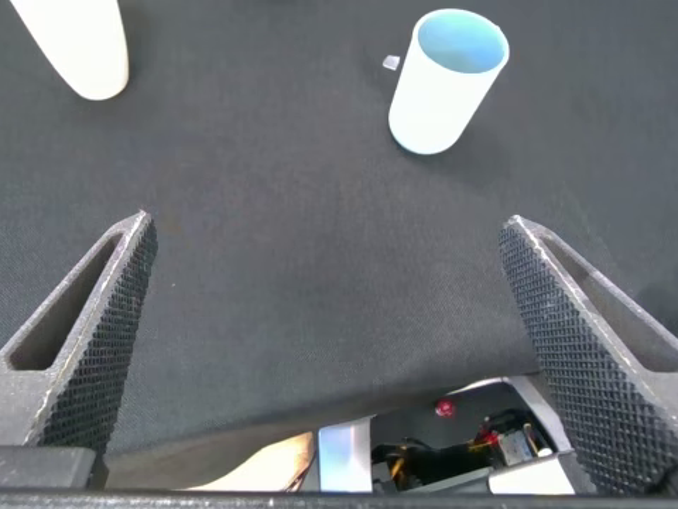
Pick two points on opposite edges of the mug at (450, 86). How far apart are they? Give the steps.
True size ~ 6.8 cm
Endpoints: (405, 58), (480, 105)
Size in the image = sqrt((480 - 405)**2 + (105 - 58)**2) = 89 px
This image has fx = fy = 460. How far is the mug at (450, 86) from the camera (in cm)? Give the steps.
Depth = focal length * true size / size in the image = 460 * 6.8 / 89 = 35.1 cm
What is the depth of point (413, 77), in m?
0.355
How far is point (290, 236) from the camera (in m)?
0.365
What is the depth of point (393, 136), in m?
0.417
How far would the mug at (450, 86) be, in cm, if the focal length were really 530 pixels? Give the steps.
Depth = focal length * true size / size in the image = 530 * 6.8 / 89 = 40.5 cm
